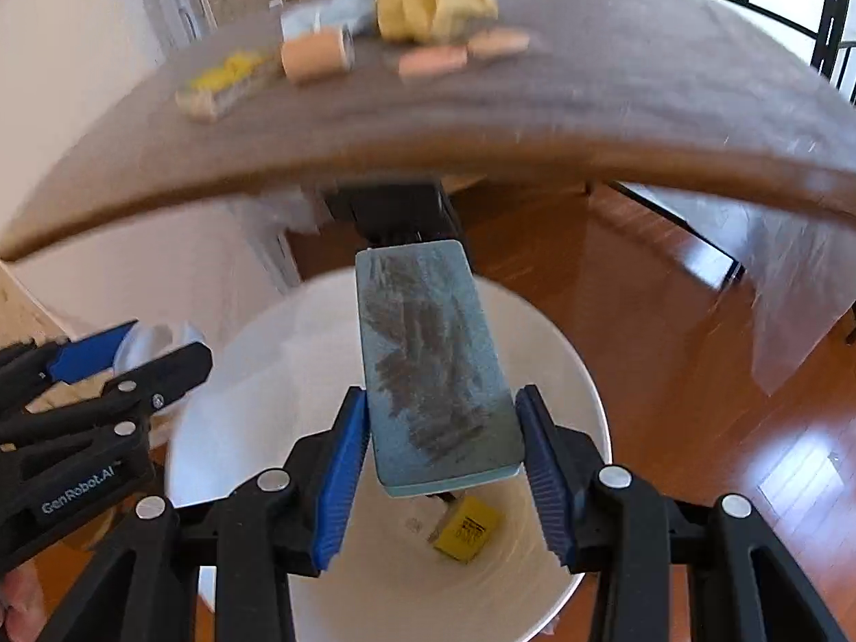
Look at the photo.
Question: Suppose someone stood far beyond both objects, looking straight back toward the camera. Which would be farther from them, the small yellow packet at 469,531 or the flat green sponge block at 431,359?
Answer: the flat green sponge block

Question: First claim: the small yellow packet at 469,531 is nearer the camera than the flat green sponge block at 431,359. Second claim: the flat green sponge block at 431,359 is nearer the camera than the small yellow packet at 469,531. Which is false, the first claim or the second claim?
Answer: the first claim

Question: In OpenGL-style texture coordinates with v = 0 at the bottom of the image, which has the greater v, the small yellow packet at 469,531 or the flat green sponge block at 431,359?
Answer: the flat green sponge block

